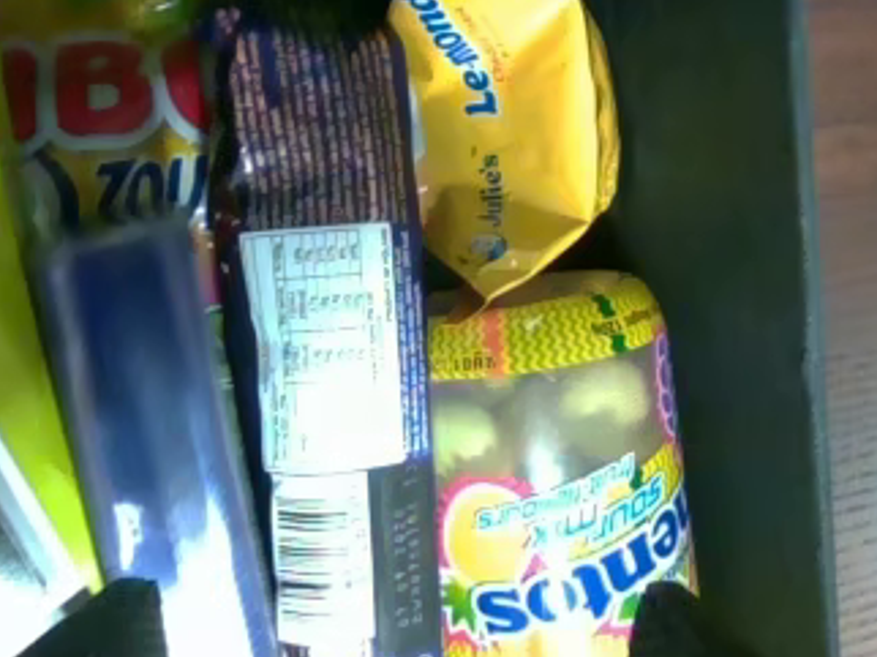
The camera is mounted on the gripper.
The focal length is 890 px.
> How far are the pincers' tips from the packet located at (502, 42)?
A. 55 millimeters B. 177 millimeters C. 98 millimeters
C.
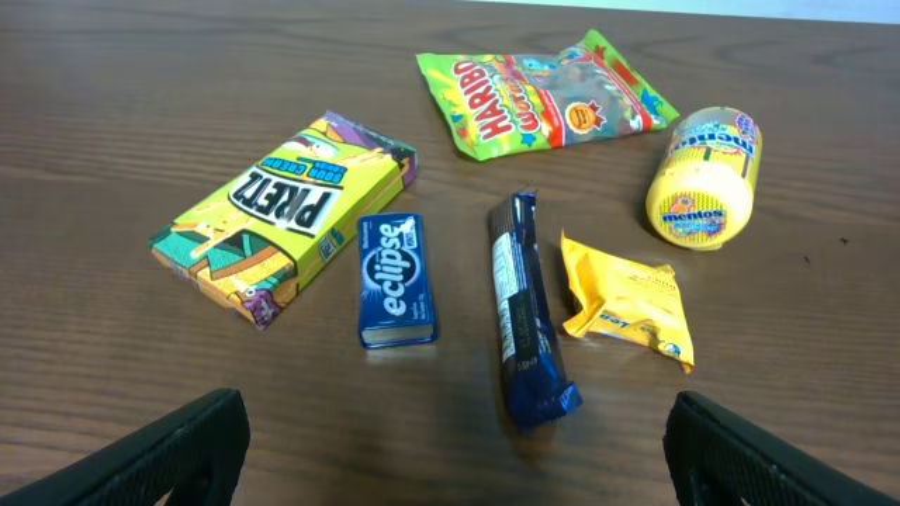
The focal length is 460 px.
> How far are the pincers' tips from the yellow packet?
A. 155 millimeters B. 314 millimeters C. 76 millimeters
A.
